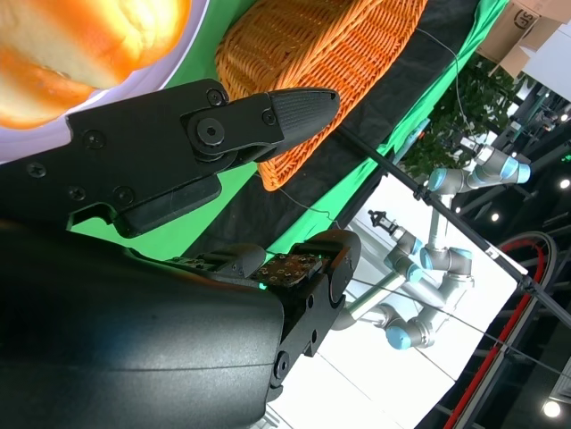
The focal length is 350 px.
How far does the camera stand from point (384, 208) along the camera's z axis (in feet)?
6.055

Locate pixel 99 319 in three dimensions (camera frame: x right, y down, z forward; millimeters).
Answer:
(-30, 17, 55)

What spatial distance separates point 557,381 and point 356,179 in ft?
9.285

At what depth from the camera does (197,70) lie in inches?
11.16

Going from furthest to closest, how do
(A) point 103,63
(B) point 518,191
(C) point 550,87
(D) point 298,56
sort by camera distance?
(B) point 518,191 > (C) point 550,87 > (D) point 298,56 > (A) point 103,63

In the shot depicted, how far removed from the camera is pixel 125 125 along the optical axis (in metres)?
0.073

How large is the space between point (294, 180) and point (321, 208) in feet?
0.396

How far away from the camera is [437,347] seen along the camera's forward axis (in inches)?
72.80

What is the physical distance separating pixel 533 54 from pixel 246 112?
2.829m

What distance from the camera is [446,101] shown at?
4098mm

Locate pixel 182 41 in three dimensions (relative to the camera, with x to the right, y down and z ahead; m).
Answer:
(-0.070, -0.112, 0.224)

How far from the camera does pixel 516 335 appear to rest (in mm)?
3256

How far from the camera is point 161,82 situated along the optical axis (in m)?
0.231

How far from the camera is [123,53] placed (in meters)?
0.130

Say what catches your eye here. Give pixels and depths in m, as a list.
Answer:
- bread [81,46]: 0.117 m

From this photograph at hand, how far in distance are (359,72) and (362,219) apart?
1280 mm

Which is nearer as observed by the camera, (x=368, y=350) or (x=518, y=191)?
(x=368, y=350)

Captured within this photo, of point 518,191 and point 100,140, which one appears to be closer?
point 100,140
